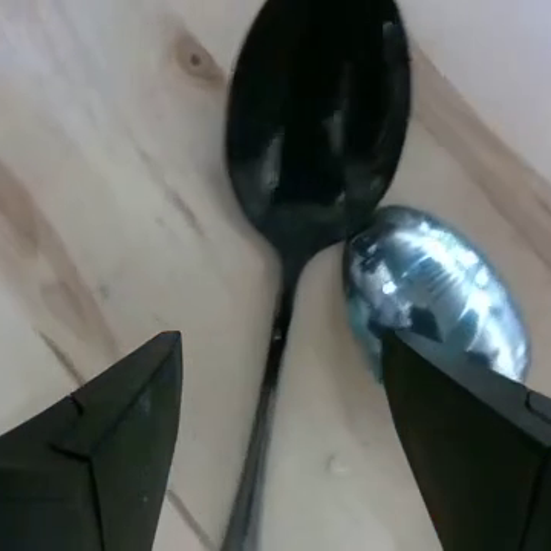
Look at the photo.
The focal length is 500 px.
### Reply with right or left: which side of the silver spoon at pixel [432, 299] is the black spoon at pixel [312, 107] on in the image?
left

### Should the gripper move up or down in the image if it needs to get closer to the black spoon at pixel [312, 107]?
up

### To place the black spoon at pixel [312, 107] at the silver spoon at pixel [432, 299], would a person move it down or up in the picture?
down

